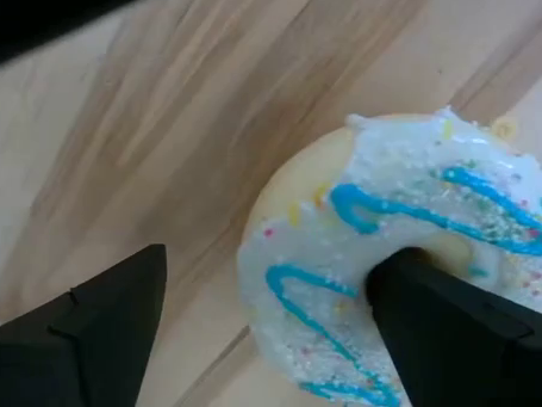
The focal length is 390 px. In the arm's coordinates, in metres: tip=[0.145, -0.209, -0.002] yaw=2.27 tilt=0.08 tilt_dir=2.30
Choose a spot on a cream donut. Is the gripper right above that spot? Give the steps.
Cream donut: at (399, 226)
Going straight down, the gripper lands at: (268, 264)
Error right in the picture ≈ 0.027 m
Error up in the picture ≈ 0.018 m
Picture right, in the arm's axes = (cos(yaw), sin(yaw)) = (cos(2.27), sin(2.27)) = (-0.644, 0.765)
Picture up, in the arm's axes = (-sin(yaw), cos(yaw)) = (-0.765, -0.644)
Move = error right * picture right + error up * picture up = 0.027 * (-0.644, 0.765) + 0.018 * (-0.765, -0.644) = (-0.031, 0.009) m
Target = tip + move = (0.145, -0.209) + (-0.031, 0.009) = (0.114, -0.200) m
Length of the move = sqrt((-0.031)^2 + 0.009^2) = 0.032 m
Lined up (within 0.02 m)? 0.032 >= 0.02, so no
